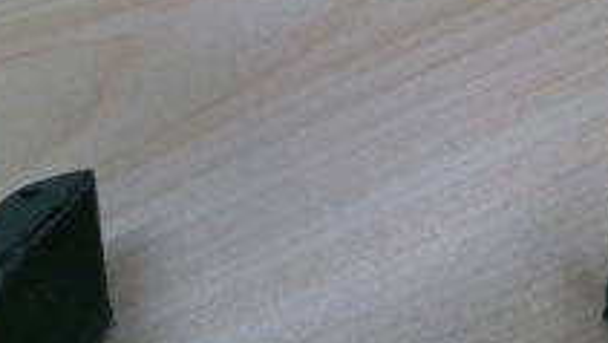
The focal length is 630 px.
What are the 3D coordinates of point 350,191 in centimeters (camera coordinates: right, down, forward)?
(0.8, 0.4, 11.5)

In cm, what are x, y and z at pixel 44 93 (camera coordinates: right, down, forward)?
(-5.2, -1.6, 12.4)

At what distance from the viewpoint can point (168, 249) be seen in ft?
0.359

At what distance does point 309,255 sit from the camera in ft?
0.358

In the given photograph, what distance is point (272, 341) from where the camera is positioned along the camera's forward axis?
0.102 meters

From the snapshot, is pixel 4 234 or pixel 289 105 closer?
pixel 4 234

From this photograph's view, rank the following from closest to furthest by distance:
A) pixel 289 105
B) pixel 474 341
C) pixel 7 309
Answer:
pixel 7 309, pixel 474 341, pixel 289 105

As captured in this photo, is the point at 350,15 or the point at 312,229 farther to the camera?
the point at 350,15

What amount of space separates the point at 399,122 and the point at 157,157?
0.047m

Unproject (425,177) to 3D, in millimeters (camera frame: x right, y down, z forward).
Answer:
(22, 1, 116)

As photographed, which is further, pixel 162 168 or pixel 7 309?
pixel 162 168

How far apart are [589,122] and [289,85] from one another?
0.059 metres

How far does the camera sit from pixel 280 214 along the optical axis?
11.3 centimetres

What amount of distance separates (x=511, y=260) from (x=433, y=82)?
0.039 metres

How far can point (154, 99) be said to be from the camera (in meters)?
0.124

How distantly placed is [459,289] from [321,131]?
39 millimetres

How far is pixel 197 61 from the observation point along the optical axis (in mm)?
128

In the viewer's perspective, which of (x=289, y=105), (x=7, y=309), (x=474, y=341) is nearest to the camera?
(x=7, y=309)

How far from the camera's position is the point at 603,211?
113 mm

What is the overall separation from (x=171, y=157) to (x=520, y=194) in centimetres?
6.5

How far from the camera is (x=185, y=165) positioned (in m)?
0.117

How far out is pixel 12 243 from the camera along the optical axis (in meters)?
0.069
